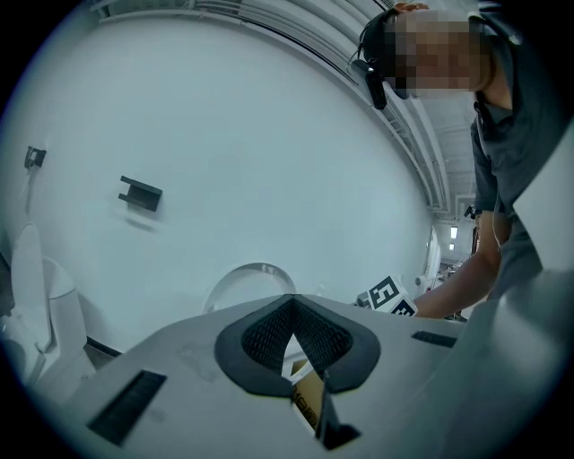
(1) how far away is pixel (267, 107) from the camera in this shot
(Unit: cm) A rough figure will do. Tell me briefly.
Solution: The depth at pixel (267, 107) is 59 centimetres.
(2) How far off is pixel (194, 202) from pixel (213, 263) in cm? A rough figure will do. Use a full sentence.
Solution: The segment joining pixel (213, 263) and pixel (194, 202) has a length of 28 centimetres.
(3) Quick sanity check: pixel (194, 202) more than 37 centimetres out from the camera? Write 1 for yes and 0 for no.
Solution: 1
